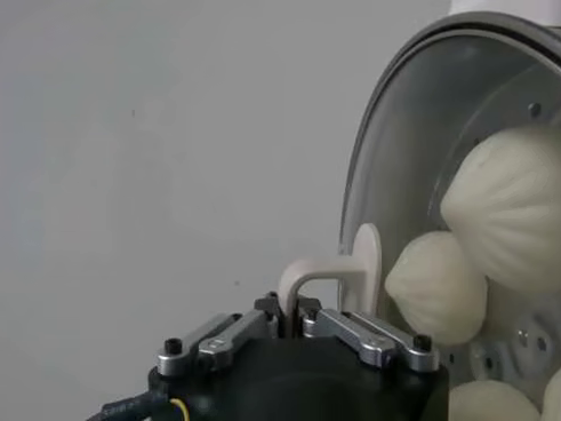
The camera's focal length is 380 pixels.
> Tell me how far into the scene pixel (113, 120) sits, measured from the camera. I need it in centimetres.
48.4
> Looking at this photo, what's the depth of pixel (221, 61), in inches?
18.7
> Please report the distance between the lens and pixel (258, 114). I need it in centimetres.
48.5
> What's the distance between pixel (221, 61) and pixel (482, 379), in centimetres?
42.9
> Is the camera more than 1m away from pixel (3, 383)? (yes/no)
no
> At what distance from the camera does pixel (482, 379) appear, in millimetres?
239
